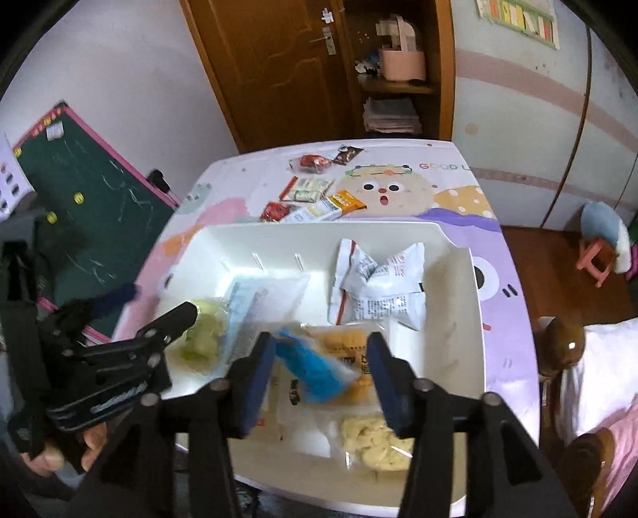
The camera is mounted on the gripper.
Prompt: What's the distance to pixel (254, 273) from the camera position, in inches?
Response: 13.2 in

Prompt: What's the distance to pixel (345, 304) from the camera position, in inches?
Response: 10.3 in

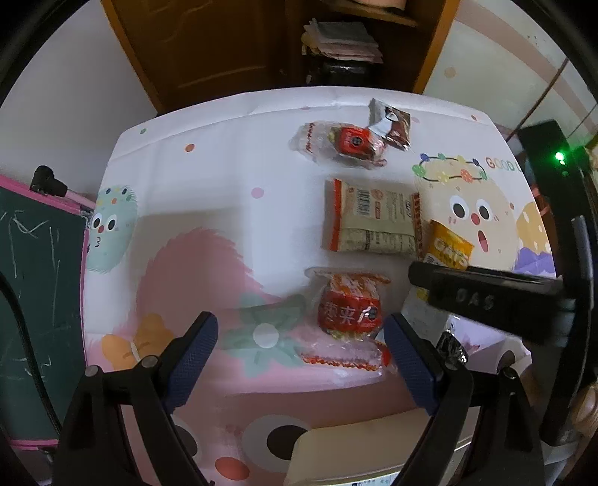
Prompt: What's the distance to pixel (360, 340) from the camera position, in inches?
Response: 6.7 in

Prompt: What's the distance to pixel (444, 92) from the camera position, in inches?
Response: 22.7 in

